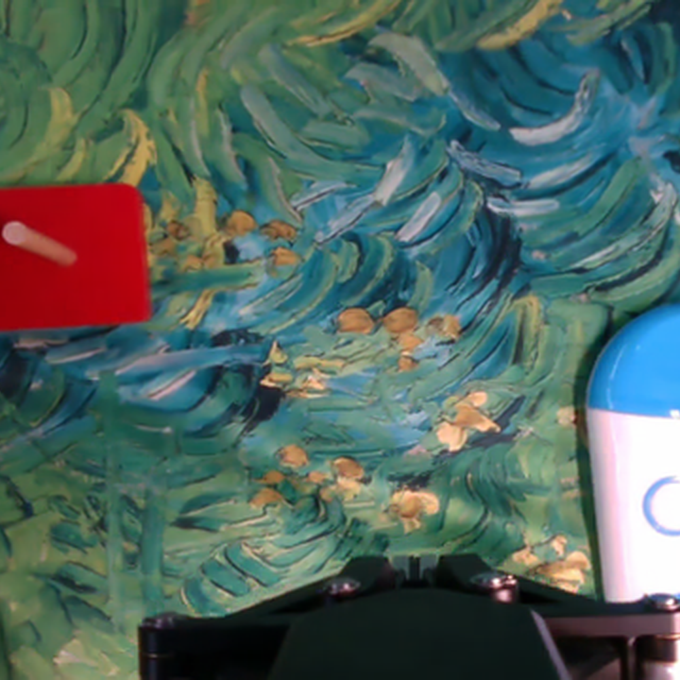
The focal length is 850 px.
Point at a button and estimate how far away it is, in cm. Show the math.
Pixel: (671, 499)
Endpoints: (674, 476), (674, 535)
Size in the image = 535 - 476 = 59 px
True size ≈ 2.6 cm
Distance = focal length · true size / size in the image = 850 · 2.6 / 59 = 37.5 cm
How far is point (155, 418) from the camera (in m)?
0.376
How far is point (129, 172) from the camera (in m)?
0.375
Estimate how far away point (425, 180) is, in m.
0.392
